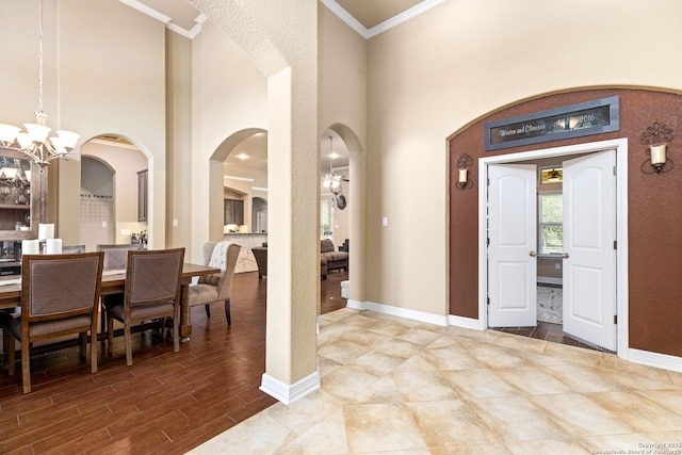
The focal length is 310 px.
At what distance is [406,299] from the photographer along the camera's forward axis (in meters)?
4.36

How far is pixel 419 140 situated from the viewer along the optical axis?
4.23 meters

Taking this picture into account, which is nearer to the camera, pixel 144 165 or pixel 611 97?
pixel 611 97

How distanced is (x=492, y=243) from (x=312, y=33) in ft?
10.00

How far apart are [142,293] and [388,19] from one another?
4.69 meters

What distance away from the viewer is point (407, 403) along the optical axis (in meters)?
2.20

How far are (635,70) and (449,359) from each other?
3.18 m

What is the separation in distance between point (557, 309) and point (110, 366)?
5.72m

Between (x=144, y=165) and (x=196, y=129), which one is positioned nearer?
(x=196, y=129)

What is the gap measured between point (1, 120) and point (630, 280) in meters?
7.25

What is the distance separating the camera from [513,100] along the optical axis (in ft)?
11.5

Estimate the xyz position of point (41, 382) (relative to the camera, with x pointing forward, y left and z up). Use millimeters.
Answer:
(2412, 2353, -1212)

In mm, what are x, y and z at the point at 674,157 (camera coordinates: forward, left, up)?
(2734, -2961, 625)

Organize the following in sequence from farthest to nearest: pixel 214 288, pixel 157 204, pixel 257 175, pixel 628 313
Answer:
1. pixel 257 175
2. pixel 157 204
3. pixel 214 288
4. pixel 628 313

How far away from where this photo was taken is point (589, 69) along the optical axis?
305 cm

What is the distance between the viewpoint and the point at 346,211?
436 inches

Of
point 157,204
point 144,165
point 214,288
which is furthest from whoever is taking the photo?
point 144,165

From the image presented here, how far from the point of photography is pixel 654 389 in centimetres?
239

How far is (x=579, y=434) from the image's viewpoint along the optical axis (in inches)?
73.9

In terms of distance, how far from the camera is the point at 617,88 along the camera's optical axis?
297cm

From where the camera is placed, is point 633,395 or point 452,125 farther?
point 452,125

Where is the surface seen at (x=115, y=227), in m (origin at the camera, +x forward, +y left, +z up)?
(7.43, 5.45, 0.00)

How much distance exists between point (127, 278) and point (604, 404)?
3.88m
